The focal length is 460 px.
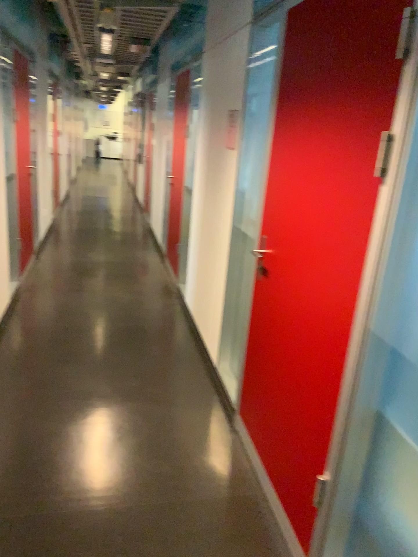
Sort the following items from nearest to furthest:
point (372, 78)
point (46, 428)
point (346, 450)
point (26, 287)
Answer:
1. point (372, 78)
2. point (346, 450)
3. point (46, 428)
4. point (26, 287)

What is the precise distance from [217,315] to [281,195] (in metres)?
1.61

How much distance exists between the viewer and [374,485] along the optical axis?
149 centimetres

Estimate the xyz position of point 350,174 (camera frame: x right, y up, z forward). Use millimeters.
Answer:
(452, 312, 1470)

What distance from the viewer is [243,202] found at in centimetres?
258

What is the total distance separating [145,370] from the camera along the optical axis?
10.3 ft

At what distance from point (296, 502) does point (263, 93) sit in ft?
6.31

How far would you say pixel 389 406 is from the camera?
1.36 m

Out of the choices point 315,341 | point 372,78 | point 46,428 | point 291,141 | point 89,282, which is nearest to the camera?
point 372,78

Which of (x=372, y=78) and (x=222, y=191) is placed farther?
(x=222, y=191)

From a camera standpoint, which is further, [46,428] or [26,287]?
[26,287]

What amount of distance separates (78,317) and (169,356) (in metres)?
0.97

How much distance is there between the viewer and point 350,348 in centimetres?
144

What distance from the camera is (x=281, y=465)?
6.65 feet

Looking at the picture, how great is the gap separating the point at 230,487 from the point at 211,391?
82 centimetres

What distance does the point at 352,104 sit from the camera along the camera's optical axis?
1.48 metres

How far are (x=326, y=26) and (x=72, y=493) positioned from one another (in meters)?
2.13

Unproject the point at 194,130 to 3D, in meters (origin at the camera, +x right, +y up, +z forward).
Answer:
(-0.11, 1.07, 3.49)

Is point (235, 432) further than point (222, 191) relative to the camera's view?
No

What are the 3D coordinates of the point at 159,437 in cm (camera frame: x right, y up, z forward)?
(-26, -88, 246)

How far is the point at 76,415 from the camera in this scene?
2.57 m

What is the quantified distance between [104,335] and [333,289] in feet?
7.91

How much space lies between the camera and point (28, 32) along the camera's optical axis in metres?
3.70
